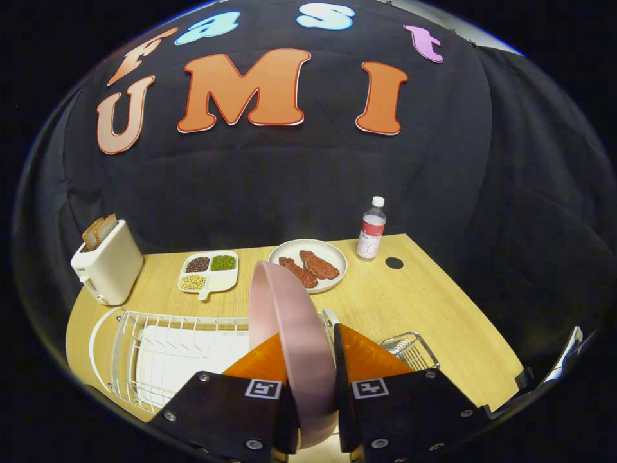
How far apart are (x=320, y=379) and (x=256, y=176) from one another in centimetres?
55.1

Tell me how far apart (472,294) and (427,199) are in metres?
0.576

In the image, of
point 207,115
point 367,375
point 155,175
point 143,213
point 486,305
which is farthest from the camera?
point 486,305

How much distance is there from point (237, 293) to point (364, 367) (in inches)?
15.28

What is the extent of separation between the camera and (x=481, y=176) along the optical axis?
1.915 feet

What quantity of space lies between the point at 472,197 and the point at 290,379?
2.943ft

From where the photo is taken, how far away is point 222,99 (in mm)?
398

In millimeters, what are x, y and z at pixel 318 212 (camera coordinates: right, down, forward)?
(30, -66, 637)

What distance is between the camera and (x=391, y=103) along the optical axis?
1.552 ft

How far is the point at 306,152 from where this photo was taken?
1.742 feet

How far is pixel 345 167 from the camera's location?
1.884ft

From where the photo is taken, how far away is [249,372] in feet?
0.248

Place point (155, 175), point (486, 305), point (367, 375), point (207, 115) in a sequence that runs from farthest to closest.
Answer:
point (486, 305) > point (155, 175) > point (207, 115) > point (367, 375)

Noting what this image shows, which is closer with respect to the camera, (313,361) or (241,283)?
(313,361)

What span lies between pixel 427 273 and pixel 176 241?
76.5 cm

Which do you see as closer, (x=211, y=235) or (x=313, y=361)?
(x=313, y=361)

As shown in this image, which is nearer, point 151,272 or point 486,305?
point 151,272

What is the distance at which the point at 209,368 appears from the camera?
240 millimetres

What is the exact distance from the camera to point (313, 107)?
460 mm

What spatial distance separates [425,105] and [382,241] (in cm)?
54.6

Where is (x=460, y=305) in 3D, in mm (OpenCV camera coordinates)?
(359, 196, 373)

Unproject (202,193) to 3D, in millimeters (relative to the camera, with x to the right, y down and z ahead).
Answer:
(-299, -126, 535)

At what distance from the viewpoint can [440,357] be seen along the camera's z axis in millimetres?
261
